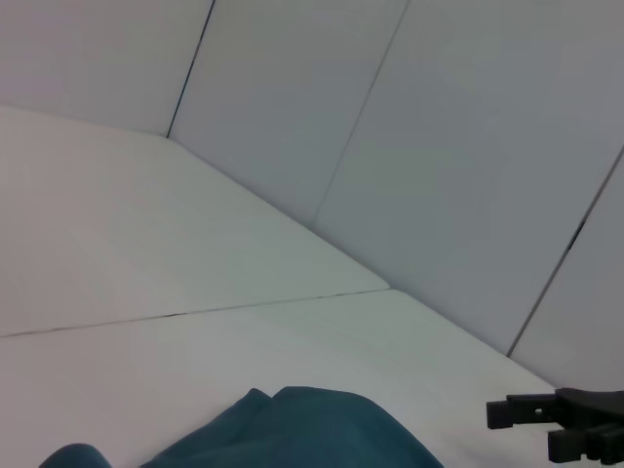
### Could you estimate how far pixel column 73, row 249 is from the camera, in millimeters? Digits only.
578

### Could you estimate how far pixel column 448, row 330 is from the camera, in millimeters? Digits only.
842

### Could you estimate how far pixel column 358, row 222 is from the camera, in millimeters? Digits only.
990

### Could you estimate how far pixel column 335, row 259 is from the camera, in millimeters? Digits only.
929

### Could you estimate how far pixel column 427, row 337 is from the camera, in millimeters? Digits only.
773

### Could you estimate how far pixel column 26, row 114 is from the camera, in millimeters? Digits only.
930

